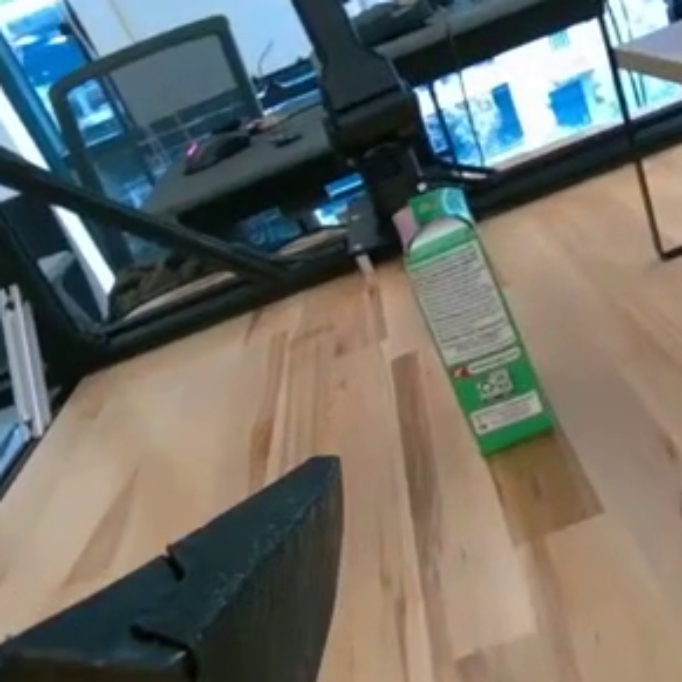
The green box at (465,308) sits 36 cm from the camera.
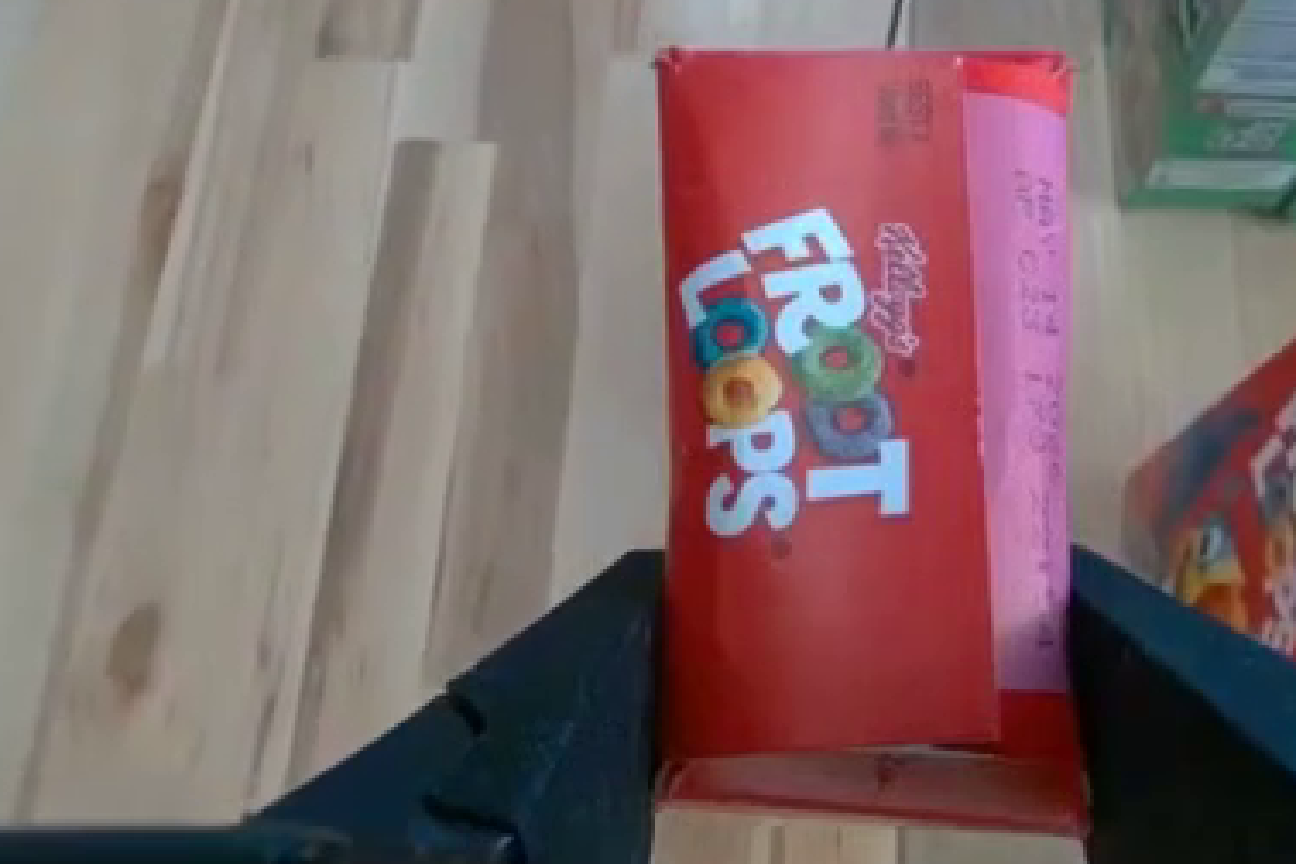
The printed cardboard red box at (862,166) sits 10 cm from the camera.
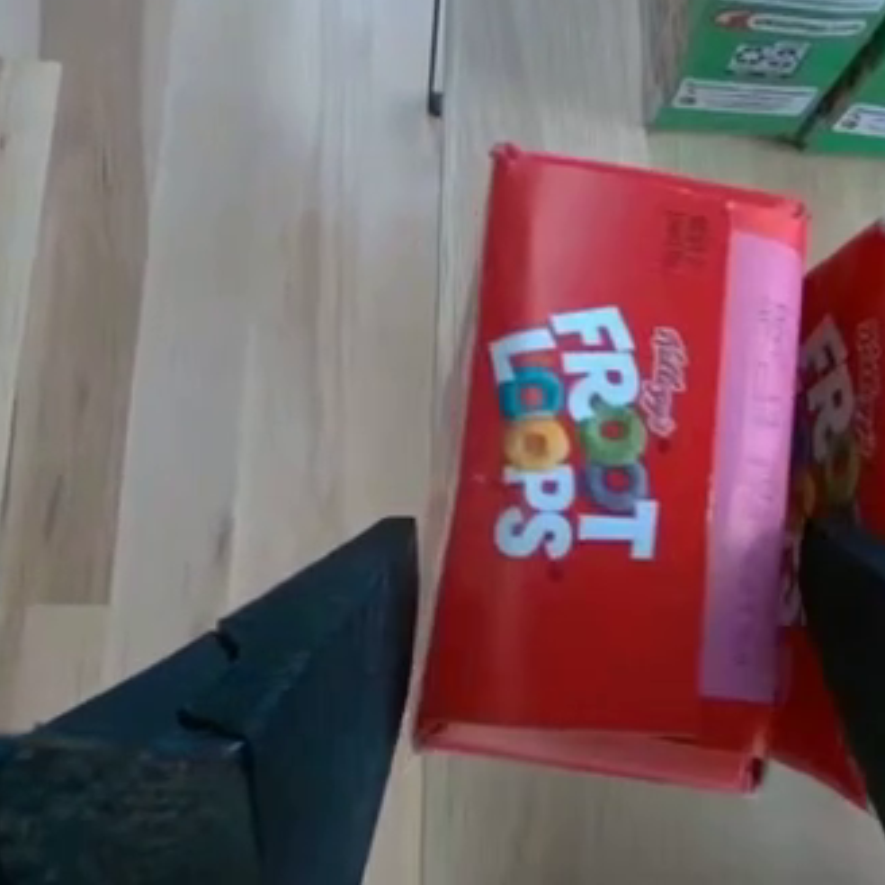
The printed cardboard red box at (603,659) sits 9 cm from the camera.
